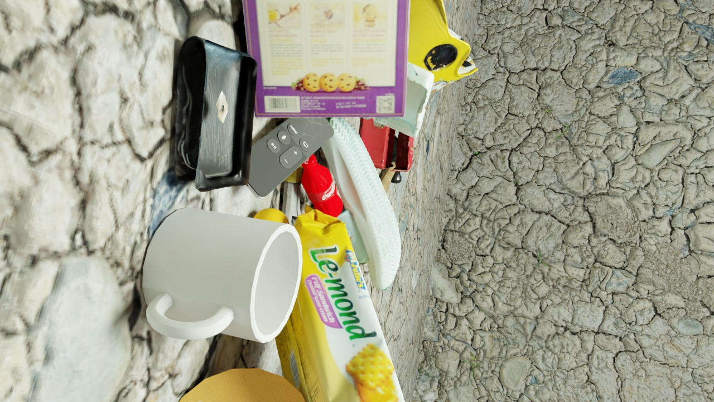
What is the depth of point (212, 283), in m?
0.346
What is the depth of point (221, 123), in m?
0.404
